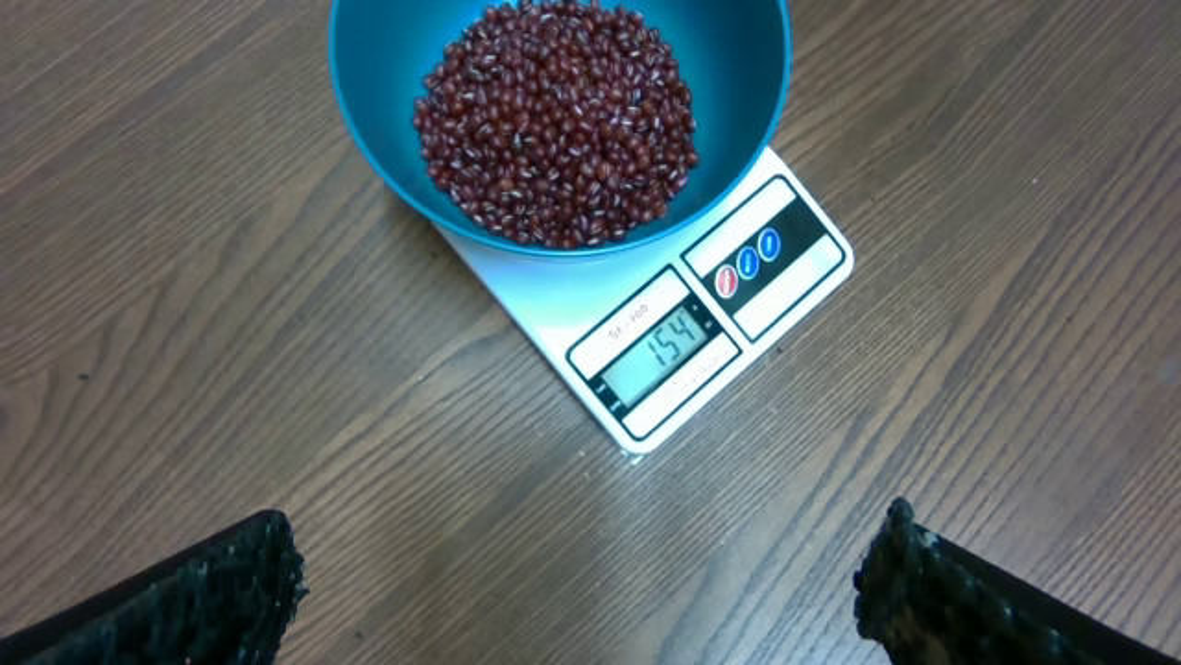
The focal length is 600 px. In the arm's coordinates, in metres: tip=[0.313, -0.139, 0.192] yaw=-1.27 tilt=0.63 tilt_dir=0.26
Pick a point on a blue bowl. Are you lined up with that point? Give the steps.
Blue bowl: at (727, 37)
Where the gripper would land if lowered vertically: (577, 476)
Error right in the image ≈ 0.060 m
Error up in the image ≈ 0.188 m
Image right, in the arm's axes = (cos(yaw), sin(yaw)) = (cos(-1.27), sin(-1.27)) = (0.296, -0.955)
Image up, in the arm's axes = (-sin(yaw), cos(yaw)) = (0.955, 0.296)
Move = error right × image right + error up × image up = 0.060 × (0.296, -0.955) + 0.188 × (0.955, 0.296) = (0.197, -0.002) m
Goal = tip + move = (0.313, -0.139) + (0.197, -0.002) = (0.510, -0.141) m
Distance to move = √(0.197² + (-0.002)²) = 0.197 m
Lined up (within 0.02 m)? 0.197 ≥ 0.02, so no
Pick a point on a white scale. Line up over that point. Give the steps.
White scale: at (650, 320)
Where the gripper would land if lowered vertically: (577, 476)
Error right in the image ≈ 0.033 m
Error up in the image ≈ 0.073 m
Image right, in the arm's axes = (cos(yaw), sin(yaw)) = (cos(-1.27), sin(-1.27)) = (0.296, -0.955)
Image up, in the arm's axes = (-sin(yaw), cos(yaw)) = (0.955, 0.296)
Move = error right × image right + error up × image up = 0.033 × (0.296, -0.955) + 0.073 × (0.955, 0.296) = (0.079, -0.010) m
Goal = tip + move = (0.313, -0.139) + (0.079, -0.010) = (0.392, -0.149) m
Distance to move = √(0.079² + (-0.010)²) = 0.080 m
Lined up to begin with (within 0.02 m)? 0.080 ≥ 0.02, so no
